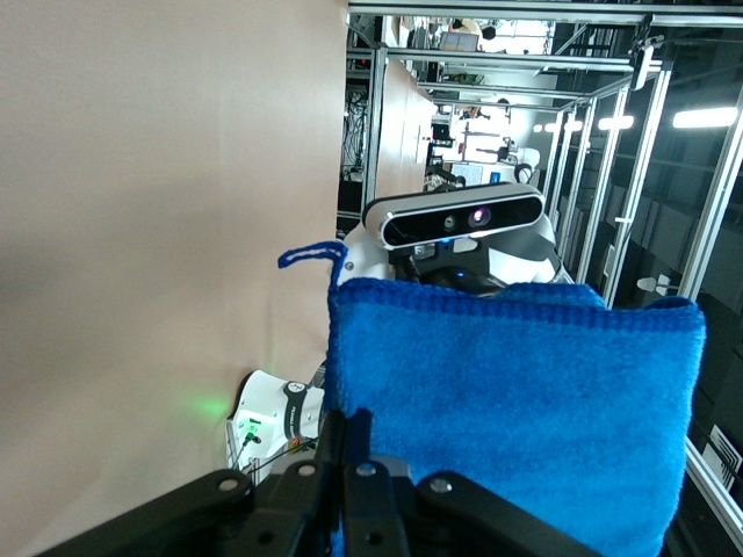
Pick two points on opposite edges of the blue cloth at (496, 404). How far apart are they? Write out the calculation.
True size ~ 12.9 cm
Edges: (327, 380), (685, 432)
Size in pixels = sqrt((685 - 327)**2 + (432 - 380)**2) = 362 px
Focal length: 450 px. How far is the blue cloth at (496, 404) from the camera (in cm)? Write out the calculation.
Distance from the camera = focal length * true size / size in pixels = 450 * 12.9 / 362 = 16.0 cm
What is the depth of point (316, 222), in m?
1.39
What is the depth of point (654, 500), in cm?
16.1
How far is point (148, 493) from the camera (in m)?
0.72
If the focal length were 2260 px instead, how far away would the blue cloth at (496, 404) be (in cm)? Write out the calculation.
Distance from the camera = focal length * true size / size in pixels = 2260 * 12.9 / 362 = 80.5 cm
